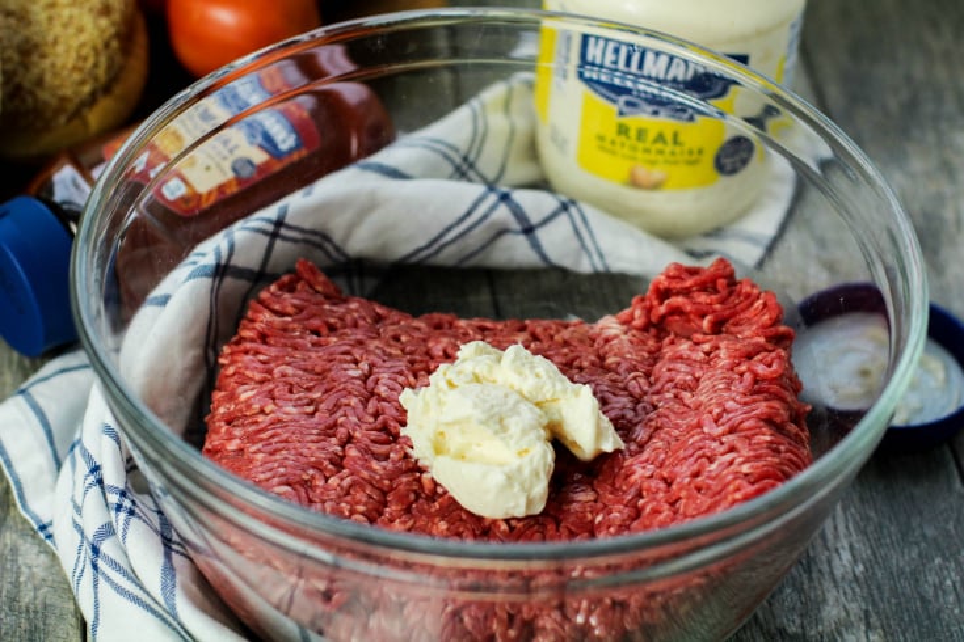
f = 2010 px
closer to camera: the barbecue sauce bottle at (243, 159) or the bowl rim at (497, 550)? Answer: The bowl rim.
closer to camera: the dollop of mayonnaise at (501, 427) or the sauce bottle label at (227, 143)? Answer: The dollop of mayonnaise.
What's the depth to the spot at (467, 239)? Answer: 72.5 cm.
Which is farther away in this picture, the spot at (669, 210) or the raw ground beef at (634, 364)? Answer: The spot at (669, 210).
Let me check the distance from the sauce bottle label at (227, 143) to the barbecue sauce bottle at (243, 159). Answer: 1.1 cm.
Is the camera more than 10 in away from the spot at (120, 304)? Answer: Yes.
